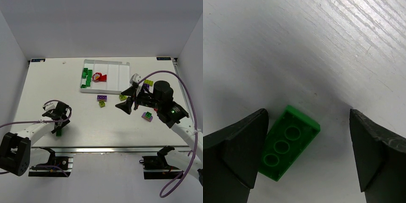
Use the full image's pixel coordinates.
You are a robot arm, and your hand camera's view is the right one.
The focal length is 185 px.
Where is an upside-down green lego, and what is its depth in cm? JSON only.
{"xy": [289, 143], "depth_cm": 14.8}
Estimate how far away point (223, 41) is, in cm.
13.0
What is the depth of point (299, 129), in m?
0.14
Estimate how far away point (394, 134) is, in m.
0.09
